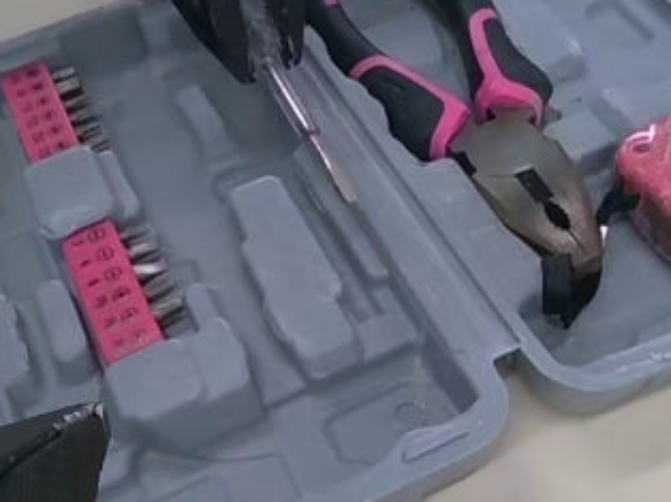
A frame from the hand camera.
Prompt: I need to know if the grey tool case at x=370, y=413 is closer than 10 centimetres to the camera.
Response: nope

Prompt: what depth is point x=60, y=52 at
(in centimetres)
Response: 29.0 centimetres

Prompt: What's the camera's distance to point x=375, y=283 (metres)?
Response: 0.226 metres

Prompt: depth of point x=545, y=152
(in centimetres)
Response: 24.4 centimetres

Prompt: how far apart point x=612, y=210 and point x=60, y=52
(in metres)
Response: 0.186 metres

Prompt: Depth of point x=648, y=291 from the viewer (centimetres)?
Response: 22.4 centimetres

